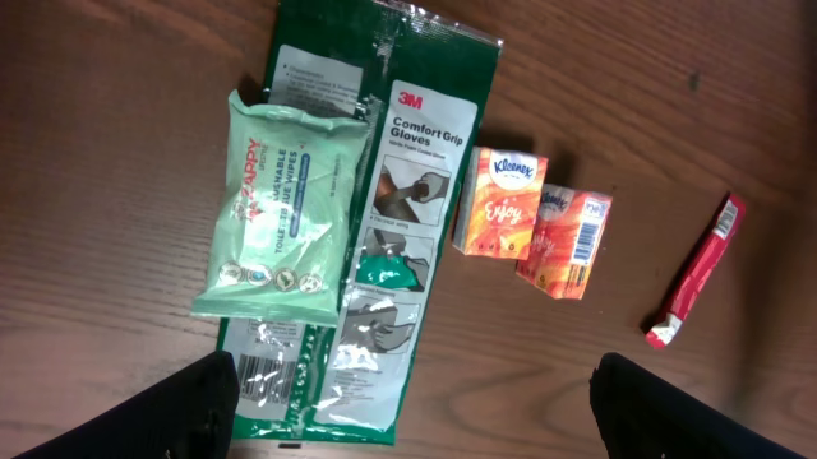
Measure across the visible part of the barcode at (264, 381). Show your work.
Physical size ≈ 2.9 cm
Edges: (262, 399), (268, 358)
Apparent size = √((268 - 262)² + (399 - 358)²) = 41 px
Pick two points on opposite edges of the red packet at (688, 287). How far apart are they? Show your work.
Physical size ≈ 15.8 cm
Edges: (654, 347), (740, 199)
Apparent size = √((740 - 654)² + (347 - 199)²) = 171 px
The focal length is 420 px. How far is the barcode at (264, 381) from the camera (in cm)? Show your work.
Depth = focal length × physical size / apparent size = 420 × 2.9 / 41 = 29.7 cm
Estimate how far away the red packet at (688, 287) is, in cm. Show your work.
Depth = focal length × physical size / apparent size = 420 × 15.8 / 171 = 38.8 cm
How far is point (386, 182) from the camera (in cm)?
26.6
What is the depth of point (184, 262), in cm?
25.8
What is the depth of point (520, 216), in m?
0.284
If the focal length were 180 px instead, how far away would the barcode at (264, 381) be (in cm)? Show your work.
Depth = focal length × physical size / apparent size = 180 × 2.9 / 41 = 12.7 cm
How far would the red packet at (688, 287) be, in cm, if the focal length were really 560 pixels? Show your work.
Depth = focal length × physical size / apparent size = 560 × 15.8 / 171 = 51.7 cm
